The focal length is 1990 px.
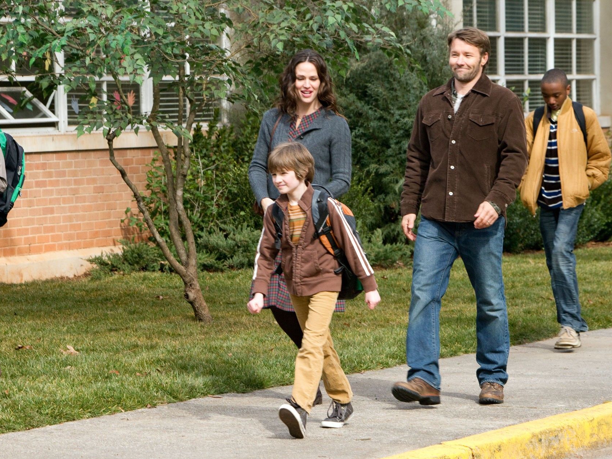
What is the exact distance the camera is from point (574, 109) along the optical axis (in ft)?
47.3

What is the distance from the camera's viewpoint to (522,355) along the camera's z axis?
14.1m

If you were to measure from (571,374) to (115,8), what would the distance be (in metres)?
4.31

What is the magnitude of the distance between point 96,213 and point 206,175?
61.8 inches

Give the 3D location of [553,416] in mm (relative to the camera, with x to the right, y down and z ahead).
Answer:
(1270, 956, 10214)

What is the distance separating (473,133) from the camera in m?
10.6

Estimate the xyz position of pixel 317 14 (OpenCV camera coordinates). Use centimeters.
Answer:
(9, -170, 1578)

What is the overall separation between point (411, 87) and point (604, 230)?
5066mm

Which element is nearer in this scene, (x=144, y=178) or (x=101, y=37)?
(x=101, y=37)

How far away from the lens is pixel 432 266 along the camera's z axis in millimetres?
10740

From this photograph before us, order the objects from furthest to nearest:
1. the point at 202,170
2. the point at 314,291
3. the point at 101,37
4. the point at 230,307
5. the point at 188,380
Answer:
the point at 202,170
the point at 230,307
the point at 101,37
the point at 188,380
the point at 314,291

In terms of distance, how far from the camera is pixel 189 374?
40.3ft

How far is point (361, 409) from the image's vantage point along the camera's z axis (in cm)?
1086

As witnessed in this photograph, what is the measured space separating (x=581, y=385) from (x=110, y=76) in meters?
13.8

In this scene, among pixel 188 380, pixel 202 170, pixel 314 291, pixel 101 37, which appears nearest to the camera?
pixel 314 291

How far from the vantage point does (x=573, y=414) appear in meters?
10.3

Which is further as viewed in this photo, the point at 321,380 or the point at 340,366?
the point at 321,380

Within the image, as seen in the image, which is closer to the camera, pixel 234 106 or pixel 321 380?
pixel 321 380

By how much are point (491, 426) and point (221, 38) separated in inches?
630

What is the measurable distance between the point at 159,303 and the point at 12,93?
5.30 m

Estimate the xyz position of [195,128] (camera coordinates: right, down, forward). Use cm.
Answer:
(-141, -129, 2552)

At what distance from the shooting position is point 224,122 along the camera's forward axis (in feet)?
89.4

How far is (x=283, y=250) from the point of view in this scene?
387 inches
